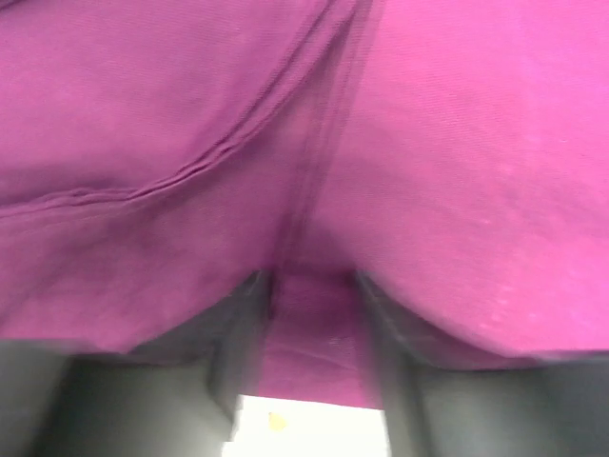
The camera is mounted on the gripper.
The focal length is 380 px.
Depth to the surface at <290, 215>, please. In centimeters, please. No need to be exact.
14 cm
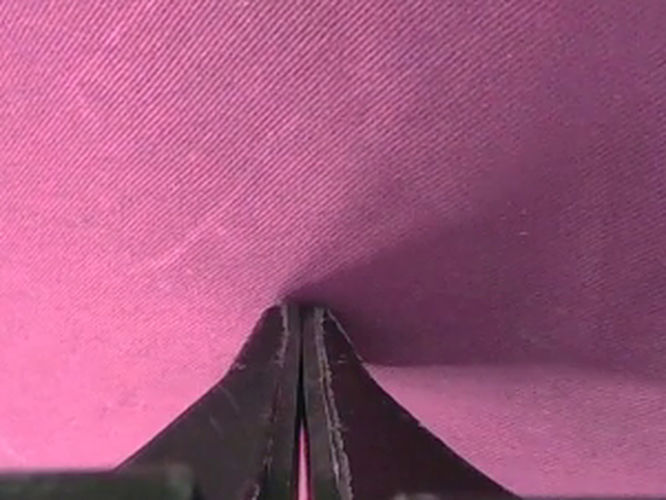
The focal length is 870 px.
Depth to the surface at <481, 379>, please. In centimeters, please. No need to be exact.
14 cm
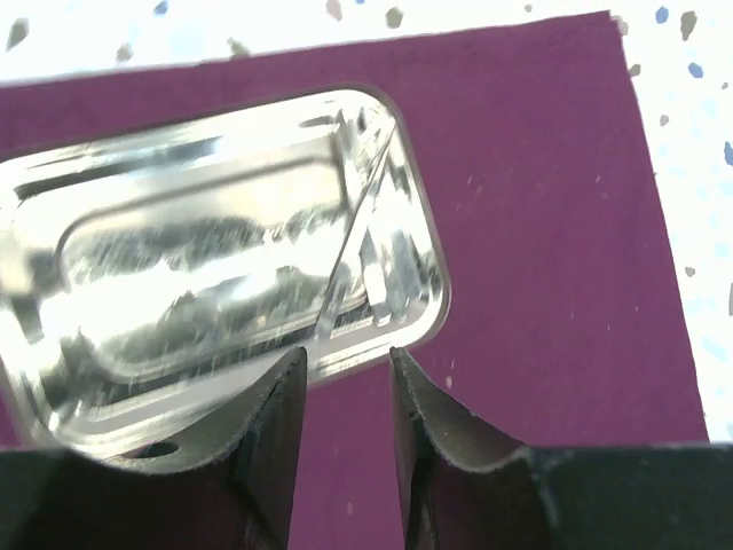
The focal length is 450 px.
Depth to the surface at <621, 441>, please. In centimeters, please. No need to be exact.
33 cm
